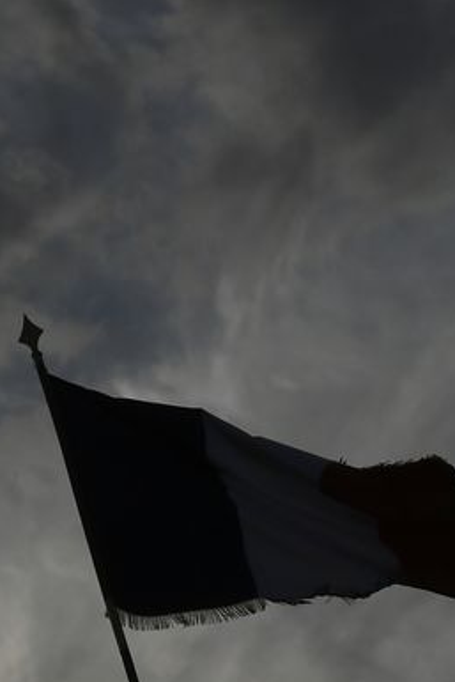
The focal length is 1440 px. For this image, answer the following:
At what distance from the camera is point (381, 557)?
39.4ft

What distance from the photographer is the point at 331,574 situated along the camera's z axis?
1190cm

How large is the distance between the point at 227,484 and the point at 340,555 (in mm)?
1146

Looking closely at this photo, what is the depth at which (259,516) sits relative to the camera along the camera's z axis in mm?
12159

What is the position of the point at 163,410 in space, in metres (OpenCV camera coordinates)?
(-0.55, 0.60, 12.48)

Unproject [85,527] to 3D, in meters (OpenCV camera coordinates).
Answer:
(-1.11, 1.46, 11.22)

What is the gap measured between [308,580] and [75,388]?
8.37 ft

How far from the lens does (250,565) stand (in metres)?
11.8

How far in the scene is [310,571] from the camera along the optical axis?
469 inches

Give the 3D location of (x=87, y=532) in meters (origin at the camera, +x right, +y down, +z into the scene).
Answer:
(-1.10, 1.50, 11.20)

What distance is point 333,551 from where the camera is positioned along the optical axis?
12058 mm

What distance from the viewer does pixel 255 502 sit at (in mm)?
12283

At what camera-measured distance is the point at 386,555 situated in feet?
39.3

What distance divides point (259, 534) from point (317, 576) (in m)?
0.61

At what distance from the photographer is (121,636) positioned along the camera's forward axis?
402 inches
